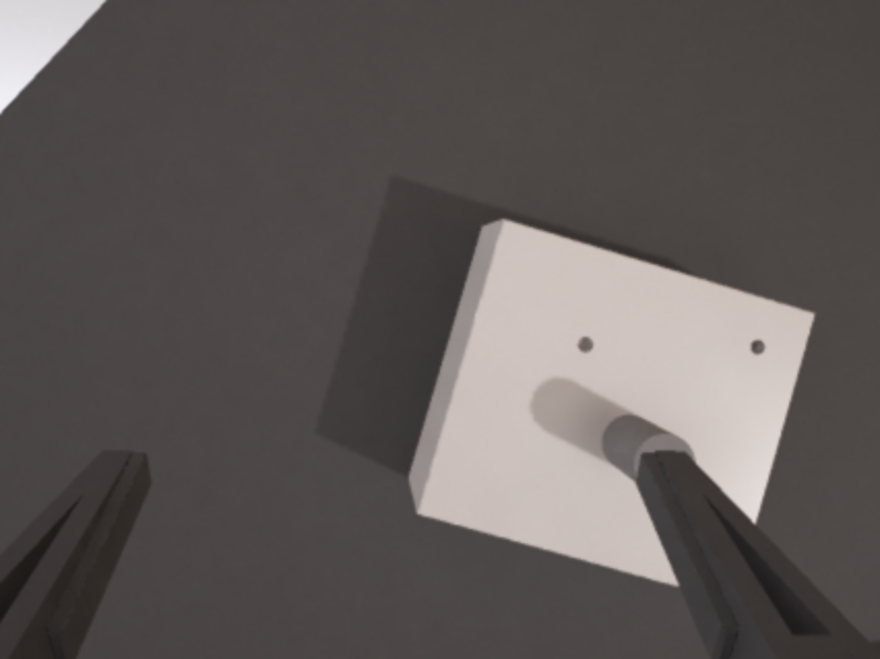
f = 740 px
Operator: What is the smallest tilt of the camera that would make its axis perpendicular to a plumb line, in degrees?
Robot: 82 deg
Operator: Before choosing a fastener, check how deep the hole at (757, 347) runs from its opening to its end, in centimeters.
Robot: 0.5 centimetres
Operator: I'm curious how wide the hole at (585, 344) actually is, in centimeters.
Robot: 0.5 centimetres
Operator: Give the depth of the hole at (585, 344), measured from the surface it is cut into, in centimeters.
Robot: 0.4 centimetres
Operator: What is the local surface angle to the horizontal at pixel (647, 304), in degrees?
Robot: 0 deg
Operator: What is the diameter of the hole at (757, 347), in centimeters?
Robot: 0.5 centimetres
